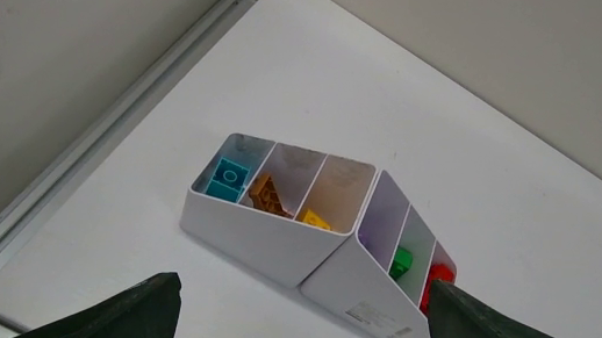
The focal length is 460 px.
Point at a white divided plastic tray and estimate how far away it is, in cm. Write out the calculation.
Location: (338, 266)
Edge pixels: (296, 286), (364, 163)
Span in pixels = sqrt((364 - 296)^2 + (286 - 163)^2) = 141 px
Physical span: about 14.3 cm
Distance = focal length * physical span / span in pixels = 460 * 14.3 / 141 = 46.7 cm
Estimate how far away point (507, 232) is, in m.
0.686
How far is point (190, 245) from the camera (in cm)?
47.1
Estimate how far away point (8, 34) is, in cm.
33.8
